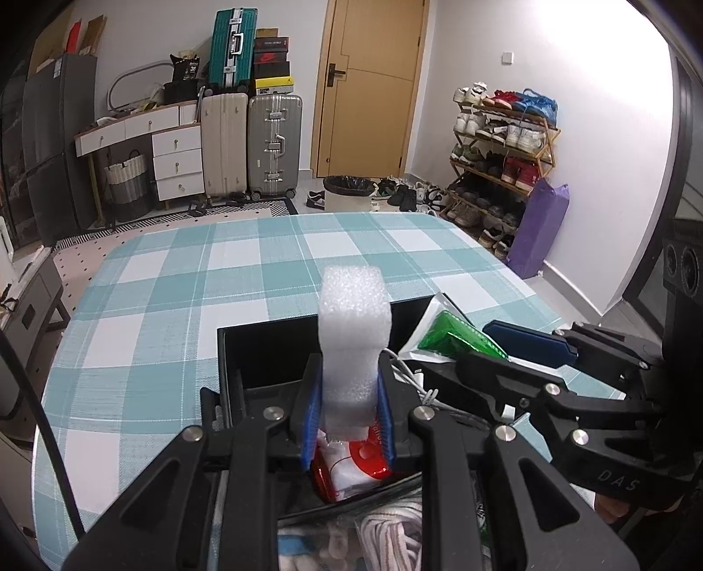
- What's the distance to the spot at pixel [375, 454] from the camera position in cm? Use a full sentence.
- From the viewpoint of this photo, the spot at pixel [375, 454] is 15.2 centimetres away.
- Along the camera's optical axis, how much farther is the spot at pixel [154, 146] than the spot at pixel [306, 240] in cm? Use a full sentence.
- Relative to the camera, the spot at pixel [154, 146] is deeper than the spot at pixel [306, 240] by 77.5 centimetres.
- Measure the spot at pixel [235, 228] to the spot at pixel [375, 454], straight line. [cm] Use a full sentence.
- The distance separating the spot at pixel [235, 228] and the spot at pixel [375, 454] is roughly 40.9 centimetres.
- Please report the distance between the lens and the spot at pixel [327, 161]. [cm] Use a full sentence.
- The spot at pixel [327, 161] sits 218.6 centimetres from the camera.
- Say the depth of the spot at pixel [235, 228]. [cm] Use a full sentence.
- From the viewpoint of this photo, the spot at pixel [235, 228] is 42.6 centimetres away.
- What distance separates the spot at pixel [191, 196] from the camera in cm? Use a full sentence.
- The range from the camera to the spot at pixel [191, 196] is 156.4 centimetres.
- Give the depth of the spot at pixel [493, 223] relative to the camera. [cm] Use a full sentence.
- The distance from the camera to the spot at pixel [493, 223] comes out to 151.1 centimetres.
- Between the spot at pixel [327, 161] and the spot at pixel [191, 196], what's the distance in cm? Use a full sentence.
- Between the spot at pixel [327, 161] and the spot at pixel [191, 196], the distance is 120.1 centimetres.
